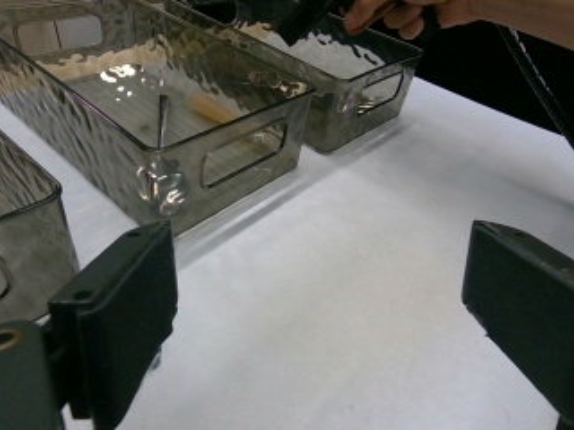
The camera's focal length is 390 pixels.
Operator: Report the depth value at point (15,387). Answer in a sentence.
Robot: Relative to the camera, point (15,387) sits at a depth of 5.1 centimetres.
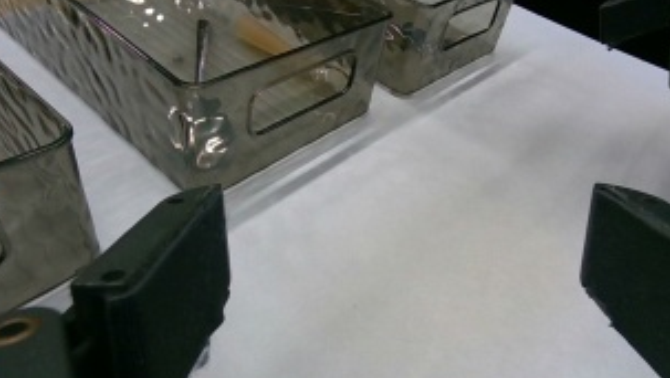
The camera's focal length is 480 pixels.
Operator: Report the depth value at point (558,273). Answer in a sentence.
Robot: Relative to the camera, point (558,273) sits at a depth of 26.5 centimetres.
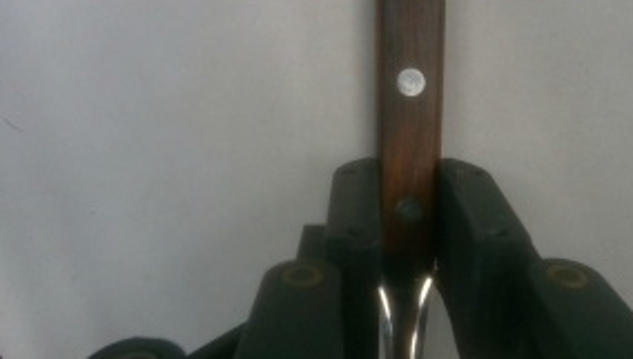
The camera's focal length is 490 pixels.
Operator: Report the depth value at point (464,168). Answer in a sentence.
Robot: Relative to the camera, point (464,168) sits at a depth of 8.8 centimetres.
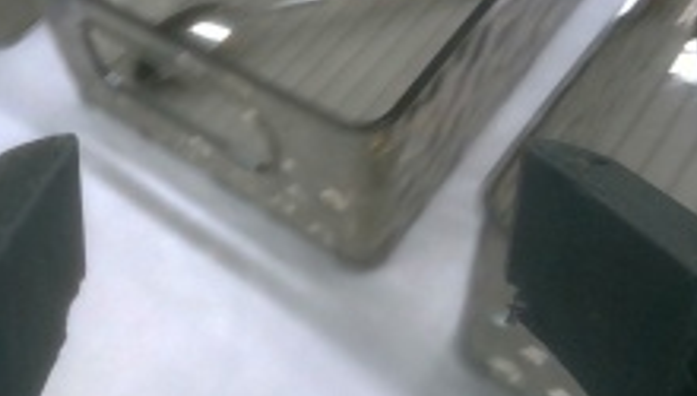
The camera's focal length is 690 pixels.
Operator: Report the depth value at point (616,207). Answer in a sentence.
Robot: Relative to the camera, point (616,207) sits at a depth of 8.4 centimetres.
